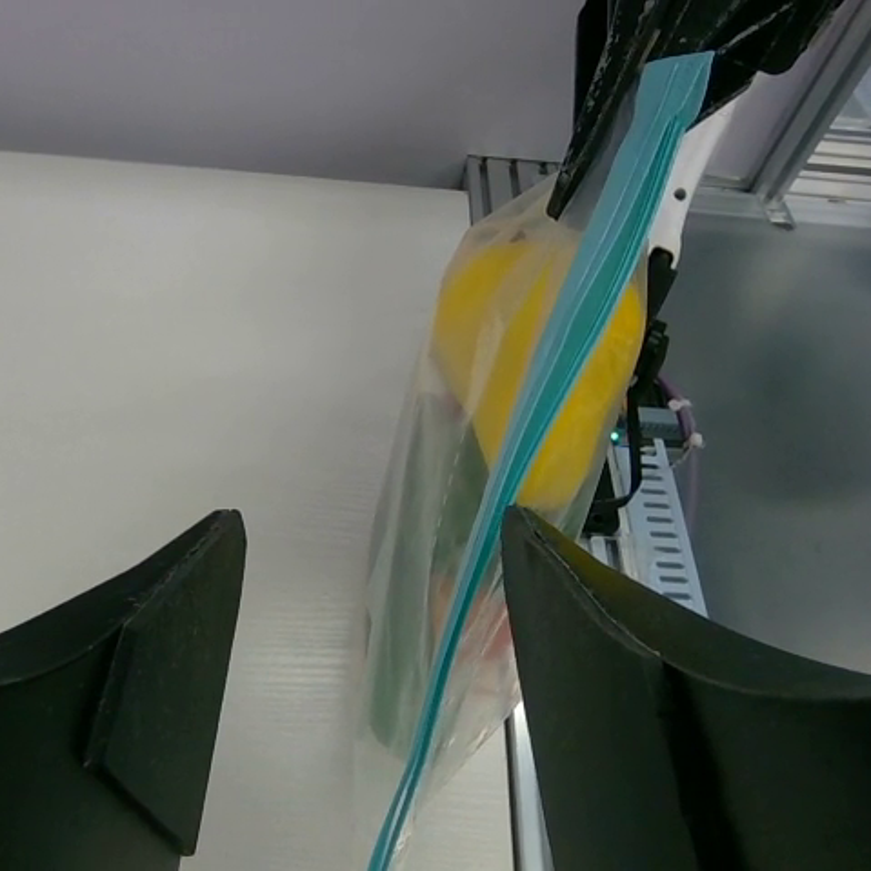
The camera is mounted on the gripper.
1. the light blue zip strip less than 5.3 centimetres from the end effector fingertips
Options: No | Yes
No
